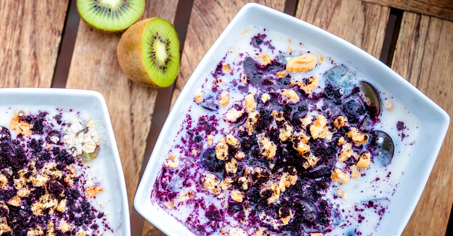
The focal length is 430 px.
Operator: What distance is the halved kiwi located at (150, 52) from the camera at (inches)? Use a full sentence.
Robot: The range from the camera to the halved kiwi located at (150, 52) is 12.0 inches.
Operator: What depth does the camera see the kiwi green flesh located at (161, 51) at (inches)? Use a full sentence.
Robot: The kiwi green flesh located at (161, 51) is at a depth of 12.4 inches.
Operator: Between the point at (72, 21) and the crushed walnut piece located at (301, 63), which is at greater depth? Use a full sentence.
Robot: In terms of distance to the camera, between the point at (72, 21) and the crushed walnut piece located at (301, 63) the larger belongs to the point at (72, 21).
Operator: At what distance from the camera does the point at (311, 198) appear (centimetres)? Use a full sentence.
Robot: The depth of the point at (311, 198) is 29.9 centimetres.
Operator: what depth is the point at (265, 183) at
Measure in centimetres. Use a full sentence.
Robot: The point at (265, 183) has a depth from the camera of 29.9 centimetres.
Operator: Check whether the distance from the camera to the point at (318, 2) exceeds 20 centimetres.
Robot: Yes
